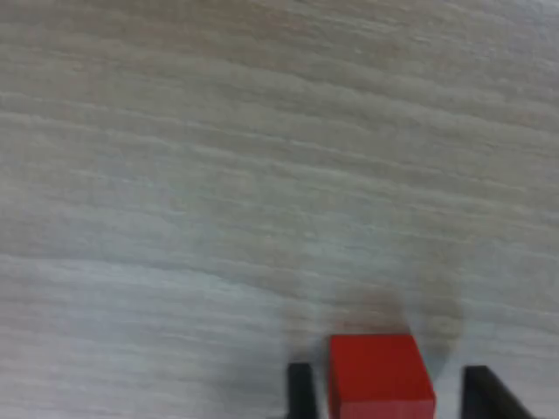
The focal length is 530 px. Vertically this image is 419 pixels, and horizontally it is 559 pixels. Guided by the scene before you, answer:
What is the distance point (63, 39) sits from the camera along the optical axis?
4.78 inches

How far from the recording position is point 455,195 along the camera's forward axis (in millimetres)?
141

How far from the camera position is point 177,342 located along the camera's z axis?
162mm

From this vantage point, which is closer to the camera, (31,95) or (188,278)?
(31,95)

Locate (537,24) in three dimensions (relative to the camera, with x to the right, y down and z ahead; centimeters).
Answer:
(5.8, -4.2, 12.2)

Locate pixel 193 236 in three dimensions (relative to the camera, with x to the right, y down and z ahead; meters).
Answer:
(-0.023, 0.007, 0.145)

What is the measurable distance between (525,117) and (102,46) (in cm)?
10.2

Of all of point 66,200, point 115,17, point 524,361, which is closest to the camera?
point 115,17

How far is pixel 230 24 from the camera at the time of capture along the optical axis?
12.1 centimetres

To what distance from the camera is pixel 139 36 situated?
121mm

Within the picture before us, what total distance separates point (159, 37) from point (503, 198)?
0.314ft

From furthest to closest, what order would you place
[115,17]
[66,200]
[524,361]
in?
[524,361] > [66,200] > [115,17]

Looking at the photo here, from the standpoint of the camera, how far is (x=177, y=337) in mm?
161

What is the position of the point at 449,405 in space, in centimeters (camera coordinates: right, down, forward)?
(5.6, 6.3, 17.6)

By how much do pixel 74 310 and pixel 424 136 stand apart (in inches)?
4.29

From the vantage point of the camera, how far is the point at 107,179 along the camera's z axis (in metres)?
0.137

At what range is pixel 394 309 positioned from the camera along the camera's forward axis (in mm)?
158

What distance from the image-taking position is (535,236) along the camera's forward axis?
0.147 metres

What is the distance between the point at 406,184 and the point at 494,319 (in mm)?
54

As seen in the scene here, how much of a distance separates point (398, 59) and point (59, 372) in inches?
5.30

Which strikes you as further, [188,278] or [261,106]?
[188,278]

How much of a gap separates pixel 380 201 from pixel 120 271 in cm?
7.5

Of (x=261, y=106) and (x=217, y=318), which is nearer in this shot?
(x=261, y=106)
